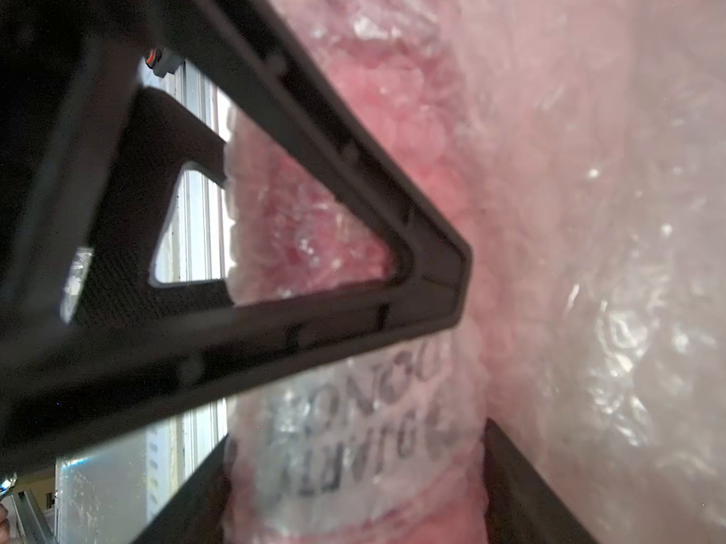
[request] I'm aiming for the bubble wrap seen at <669, 64>: left or right from here?
[reply] It's right for the bubble wrap seen at <669, 64>.
[request] How much more forward travel do the fingers need to be level with the bubble wrap seen at <669, 64>?
[reply] About 2.3 cm, forward only.
[request] End effector frame, image vertical: up or down toward the bubble wrap seen at <669, 64>?
[reply] Up, in its own frame.
